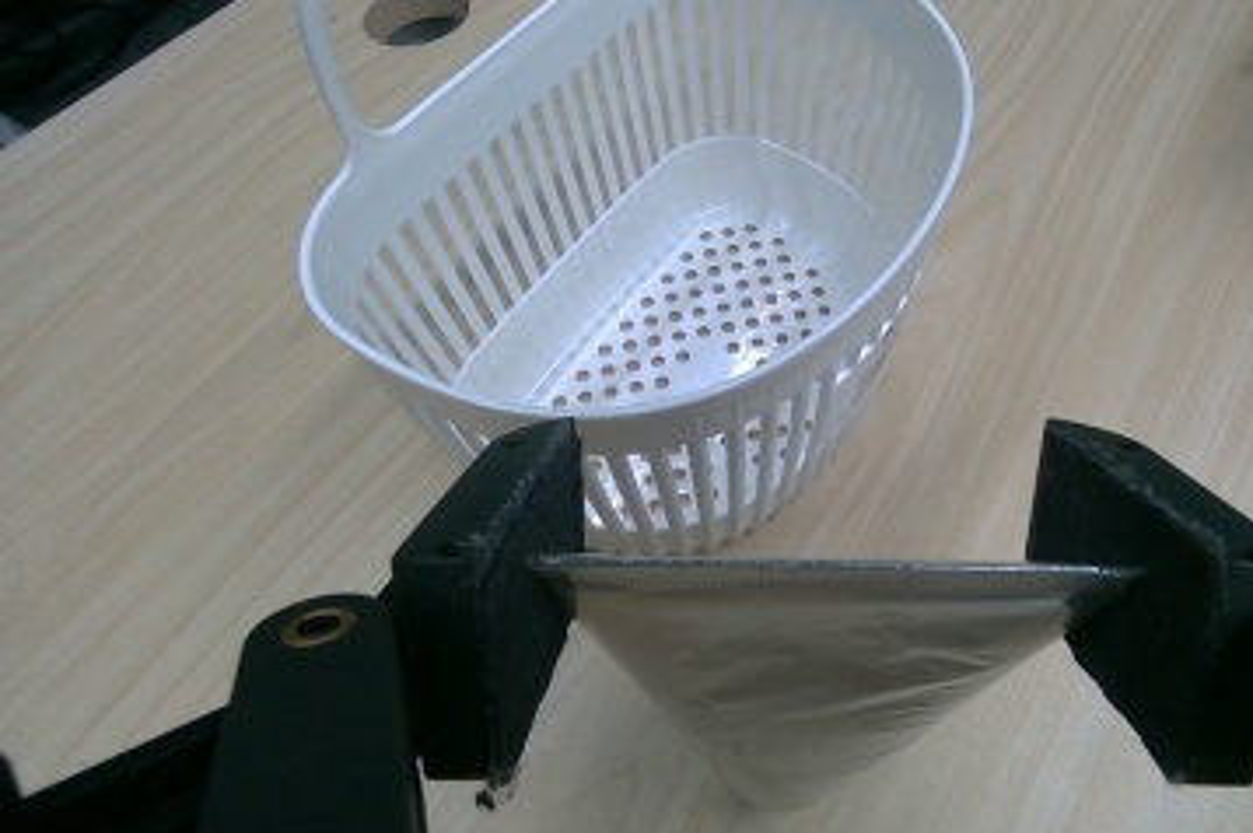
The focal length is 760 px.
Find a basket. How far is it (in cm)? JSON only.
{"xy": [614, 250], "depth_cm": 25.7}
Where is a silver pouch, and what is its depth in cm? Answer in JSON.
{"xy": [806, 656], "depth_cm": 7.7}
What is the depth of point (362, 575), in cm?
22.5
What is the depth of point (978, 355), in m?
0.258
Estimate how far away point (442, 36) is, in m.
0.357
